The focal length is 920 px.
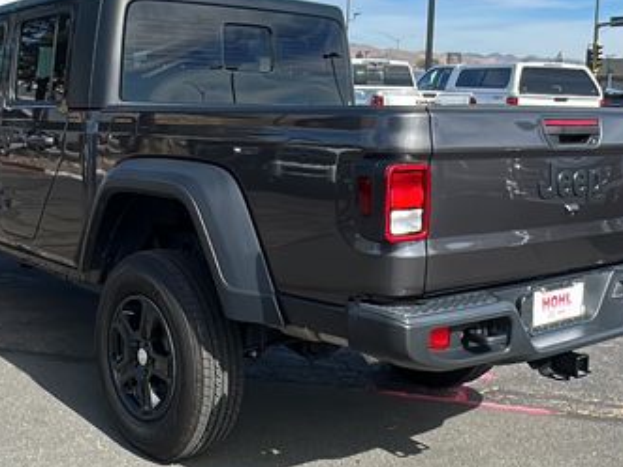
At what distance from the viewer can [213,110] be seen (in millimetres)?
3517

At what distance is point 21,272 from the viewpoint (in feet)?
23.5

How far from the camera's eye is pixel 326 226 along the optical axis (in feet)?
10.3

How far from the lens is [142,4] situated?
442cm

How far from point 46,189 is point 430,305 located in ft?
7.52

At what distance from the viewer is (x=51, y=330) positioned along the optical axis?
5.59 metres

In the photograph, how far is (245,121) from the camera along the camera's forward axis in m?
3.39

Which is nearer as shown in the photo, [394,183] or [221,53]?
[394,183]

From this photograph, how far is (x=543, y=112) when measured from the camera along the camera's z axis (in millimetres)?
3437

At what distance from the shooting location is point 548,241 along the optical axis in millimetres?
3543

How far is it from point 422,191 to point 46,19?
261 cm

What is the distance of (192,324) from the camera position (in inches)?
139

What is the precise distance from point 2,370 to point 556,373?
278 centimetres

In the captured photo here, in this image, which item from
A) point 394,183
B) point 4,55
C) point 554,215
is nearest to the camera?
point 394,183

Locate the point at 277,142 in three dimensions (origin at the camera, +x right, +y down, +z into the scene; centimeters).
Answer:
(-12, -32, 327)

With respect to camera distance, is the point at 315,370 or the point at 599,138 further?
the point at 315,370

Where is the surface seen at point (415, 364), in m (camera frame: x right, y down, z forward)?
(0.33, 0.42, 3.06)

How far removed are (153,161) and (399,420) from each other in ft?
5.70

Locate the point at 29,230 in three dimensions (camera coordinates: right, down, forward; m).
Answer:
(-1.50, -0.01, 4.80)

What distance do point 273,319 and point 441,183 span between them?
786mm

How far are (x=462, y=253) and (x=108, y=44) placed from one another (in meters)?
2.04

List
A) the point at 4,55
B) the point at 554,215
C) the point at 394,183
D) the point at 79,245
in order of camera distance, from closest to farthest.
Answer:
the point at 394,183
the point at 554,215
the point at 79,245
the point at 4,55

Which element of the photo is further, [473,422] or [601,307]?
[473,422]
